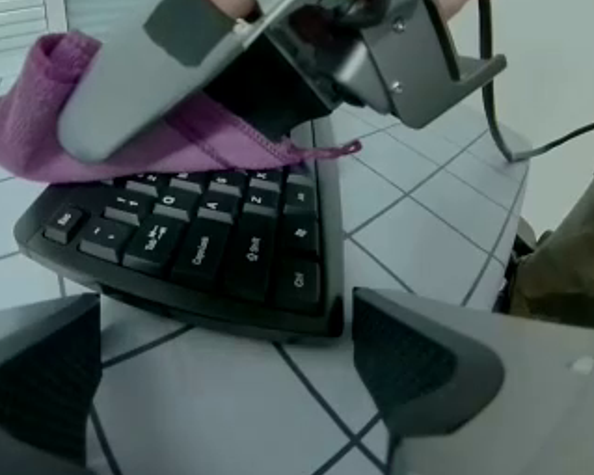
Does the camera see the spot at pixel (388, 10) from a shorter distance than the spot at pixel (436, 62)? Reply YES or NO.
YES
Tell me how far into the scene the spot at pixel (239, 164) sits, measured from the camera. [cm]
13.4 centimetres
Is the spot at pixel (64, 181) or is the spot at pixel (27, 27) the farther one from the camera?
the spot at pixel (27, 27)
Can you tell how far the spot at pixel (71, 267) is from the camera, in cm?
8.9 centimetres
For this image, determine the depth of the spot at pixel (155, 356). [cm]
9.9 centimetres
Could you tell me how far apart the spot at pixel (239, 164) and the spot at pixel (71, 267) really are, in cm?
8.9 centimetres
